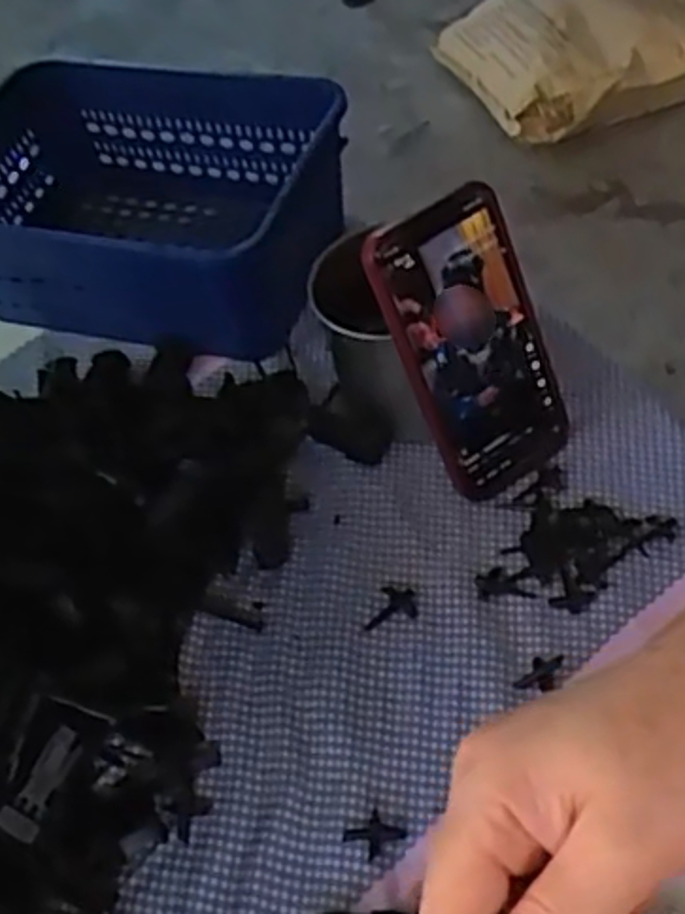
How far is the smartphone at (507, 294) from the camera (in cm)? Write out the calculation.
Edges: (420, 209), (527, 475)
Actual size parallel to the image plane ≈ 14.9 cm
Size in pixels = √((527 - 420)² + (475 - 209)²) = 287 px
Focal length ≈ 1070 px
Depth = focal length · actual size / size in pixels = 1070 · 14.9 / 287 = 55.6 cm
